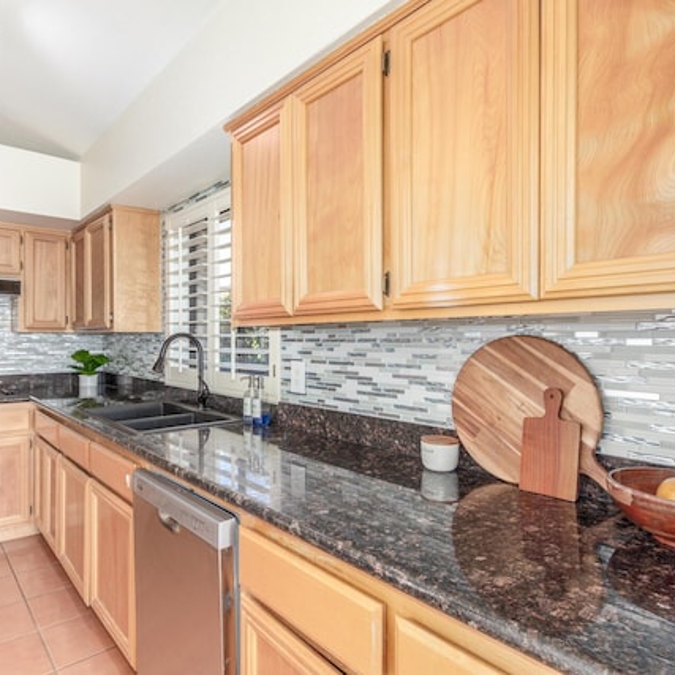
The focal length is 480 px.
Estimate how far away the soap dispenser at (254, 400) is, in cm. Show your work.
Endpoints: (254, 375), (254, 426)
Physical size ≈ 21.7 cm
Apparent size = 426 − 375 = 51 px
Depth = focal length × physical size / apparent size = 480 × 21.7 / 51 = 204.2 cm
